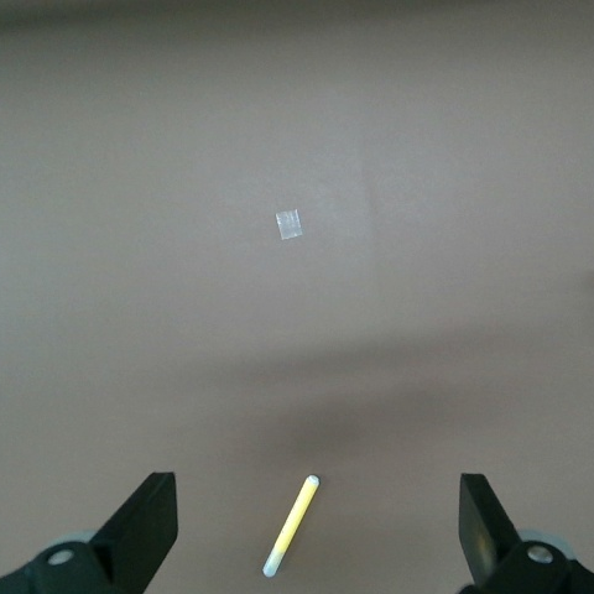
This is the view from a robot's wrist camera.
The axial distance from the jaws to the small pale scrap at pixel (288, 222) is 388 mm.
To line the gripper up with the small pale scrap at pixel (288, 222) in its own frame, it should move 58 mm left and 119 mm up.
